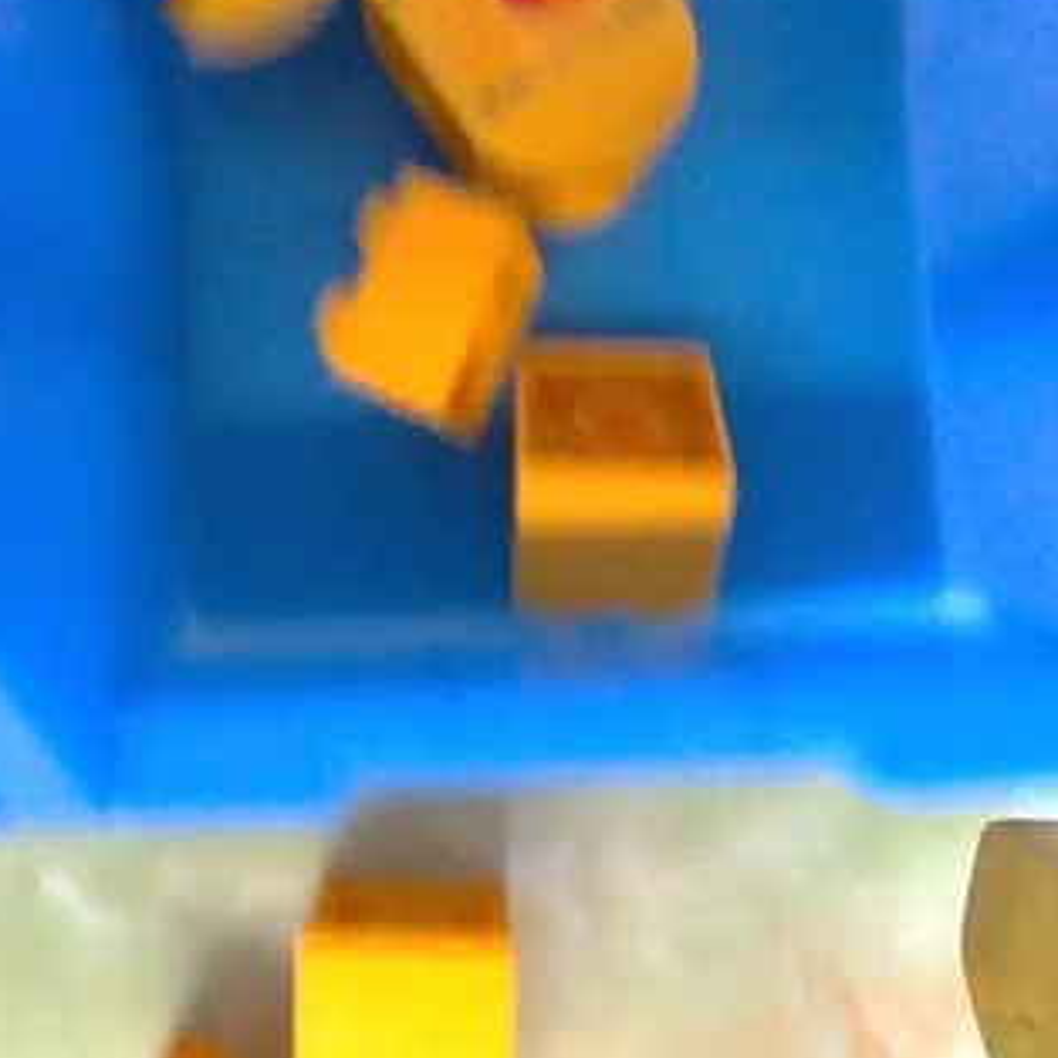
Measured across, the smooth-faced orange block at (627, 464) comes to 3cm.
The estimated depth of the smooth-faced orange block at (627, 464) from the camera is 19cm.
